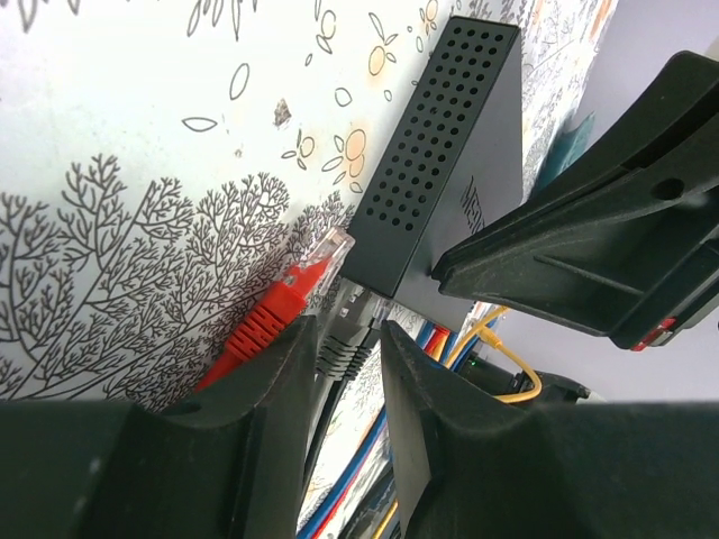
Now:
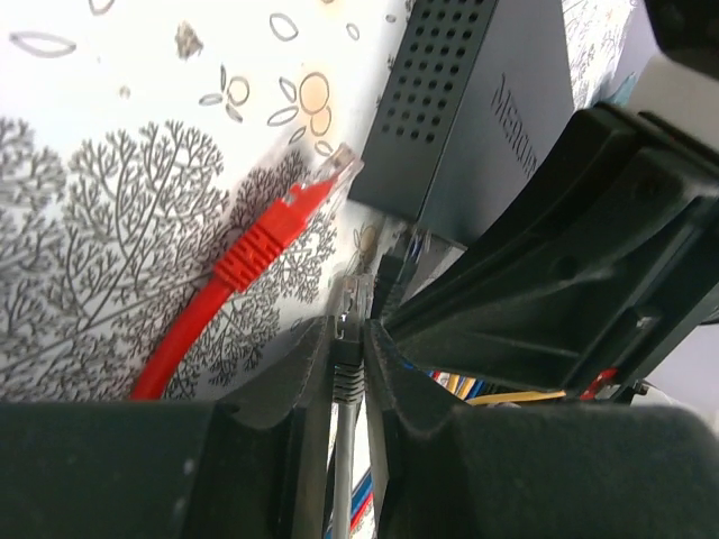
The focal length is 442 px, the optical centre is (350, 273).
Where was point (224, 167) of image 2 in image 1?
[288, 205]
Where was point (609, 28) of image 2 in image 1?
[575, 73]
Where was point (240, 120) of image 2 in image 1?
[305, 169]
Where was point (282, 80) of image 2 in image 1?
[336, 136]
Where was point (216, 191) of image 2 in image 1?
[280, 224]
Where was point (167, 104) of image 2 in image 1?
[261, 159]
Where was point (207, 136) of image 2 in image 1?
[282, 182]
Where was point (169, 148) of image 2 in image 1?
[257, 193]
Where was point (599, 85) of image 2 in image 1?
[563, 121]
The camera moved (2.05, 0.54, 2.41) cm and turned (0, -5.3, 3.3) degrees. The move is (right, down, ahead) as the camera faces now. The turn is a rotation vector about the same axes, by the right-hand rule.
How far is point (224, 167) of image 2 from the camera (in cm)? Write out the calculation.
Same point in image 1: (288, 205)
Lens distortion: small
Corrected for the turn = (288, 205) rotated by (0, 5.3, -3.3) degrees = (325, 208)
Disparity in x = 325 − 224 = 101 px
Pixels from centre = 325 − 350 = -25 px
Depth = (focal length × move right − pixels from centre × move ahead) / disparity = (442 × 2.05 − (-25) × 2.41) / 101 = (906.1 − (-60.25)) / 101 = 966.35 / 101 = 9.6 cm
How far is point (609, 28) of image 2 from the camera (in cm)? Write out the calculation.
Same point in image 1: (575, 73)
Lens distortion: small
Corrected for the turn = (575, 73) rotated by (0, 5.3, -3.3) degrees = (616, 48)
Disparity in y = 48 − 28 = 20 px
Pixels from centre = 48 − 273 = -225 px
Depth = (focal length × move down − pixels from centre × move ahead) / disparity = (442 × 0.54 − (-225) × 2.41) / 20 = (238.68 − (-542.25)) / 20 = 780.93 / 20 = 39.0 cm
